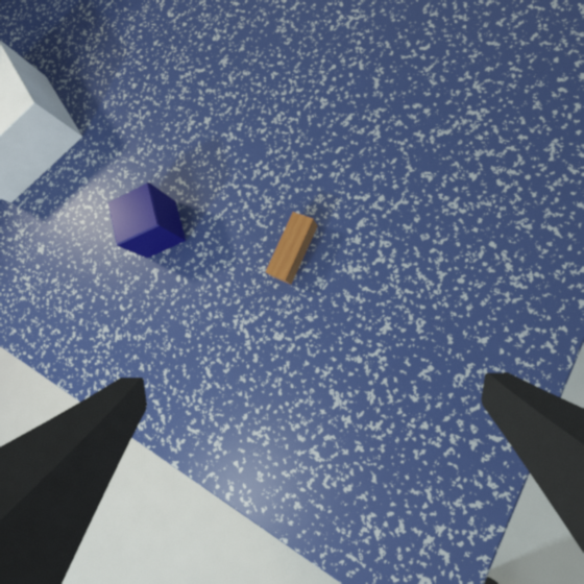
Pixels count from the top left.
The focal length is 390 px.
how far is the cube at (146, 221) in front of gripper along the direction its pointing
Use a full sentence. -> Along the gripper's pointing direction, the cube at (146, 221) lies ahead of the fingertips by 27.2 cm.
In the wrist view, how should the gripper be shifted to sit in line with the cube at (146, 221)? Use a full sentence. -> To point right at the cube at (146, 221), I need to shift 14.6 cm to the left and 2.2 cm up.
Work out how far left or right pixel (115, 264) is from the claw. Use a full sentence. -> The side offset from the fingertips to pixel (115, 264) works out to 20.5 cm to the left.
